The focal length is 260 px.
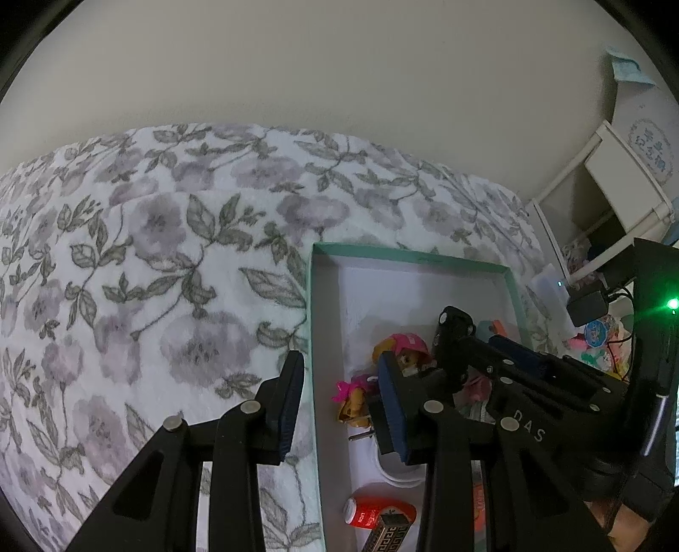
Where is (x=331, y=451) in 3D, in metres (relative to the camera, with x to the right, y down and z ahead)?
(-0.005, 0.114, 0.162)

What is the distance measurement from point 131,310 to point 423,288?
10.29 inches

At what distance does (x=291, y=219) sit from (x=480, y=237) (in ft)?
0.792

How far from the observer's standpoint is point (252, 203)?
22.7cm

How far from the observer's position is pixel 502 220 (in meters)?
0.344

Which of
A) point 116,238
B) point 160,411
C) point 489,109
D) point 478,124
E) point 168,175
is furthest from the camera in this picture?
point 478,124

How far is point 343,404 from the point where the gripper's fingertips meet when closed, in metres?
0.057

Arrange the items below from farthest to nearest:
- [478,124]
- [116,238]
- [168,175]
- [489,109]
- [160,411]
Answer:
[478,124] > [489,109] > [168,175] > [116,238] > [160,411]

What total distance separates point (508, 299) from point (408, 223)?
14.6cm

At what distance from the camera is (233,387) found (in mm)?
167

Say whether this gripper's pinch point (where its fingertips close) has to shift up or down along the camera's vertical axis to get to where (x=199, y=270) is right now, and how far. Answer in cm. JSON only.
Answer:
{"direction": "up", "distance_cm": 5.2}

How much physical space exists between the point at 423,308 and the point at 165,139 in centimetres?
37.8

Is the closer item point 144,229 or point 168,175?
point 144,229

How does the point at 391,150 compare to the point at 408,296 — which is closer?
the point at 408,296

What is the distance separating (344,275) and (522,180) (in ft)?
1.478

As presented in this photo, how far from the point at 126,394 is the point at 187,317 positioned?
8.3cm

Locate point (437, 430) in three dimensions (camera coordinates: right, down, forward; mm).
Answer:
(30, 42, 67)

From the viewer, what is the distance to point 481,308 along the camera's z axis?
0.251 metres

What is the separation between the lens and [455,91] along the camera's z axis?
25.8 centimetres

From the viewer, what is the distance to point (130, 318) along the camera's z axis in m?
0.162

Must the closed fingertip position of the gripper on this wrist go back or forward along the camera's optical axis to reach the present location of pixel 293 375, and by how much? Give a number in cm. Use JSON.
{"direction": "back", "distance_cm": 3.4}

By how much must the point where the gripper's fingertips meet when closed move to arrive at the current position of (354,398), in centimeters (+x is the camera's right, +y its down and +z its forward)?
(1.1, 3.5, 3.0)

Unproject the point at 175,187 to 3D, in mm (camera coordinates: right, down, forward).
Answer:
(-173, -111, 221)

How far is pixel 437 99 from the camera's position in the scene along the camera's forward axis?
0.273m

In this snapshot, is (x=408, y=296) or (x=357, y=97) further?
(x=357, y=97)

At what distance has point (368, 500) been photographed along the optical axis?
0.456 ft

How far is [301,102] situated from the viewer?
281 millimetres
